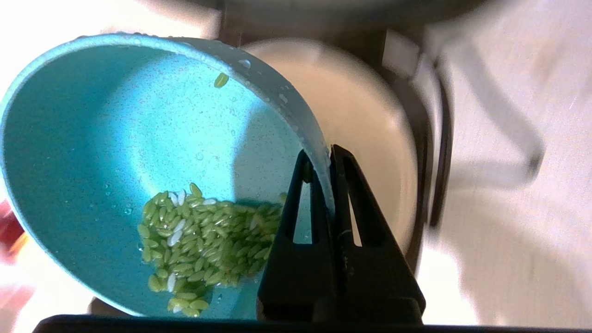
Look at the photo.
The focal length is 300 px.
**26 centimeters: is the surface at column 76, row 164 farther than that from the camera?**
no

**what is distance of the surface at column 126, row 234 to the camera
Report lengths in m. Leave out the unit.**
0.172

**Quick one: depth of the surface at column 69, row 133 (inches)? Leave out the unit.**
5.5

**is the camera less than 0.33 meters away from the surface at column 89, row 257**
yes

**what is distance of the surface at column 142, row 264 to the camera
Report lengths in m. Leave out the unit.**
0.169

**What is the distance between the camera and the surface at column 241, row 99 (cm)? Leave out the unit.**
14.4

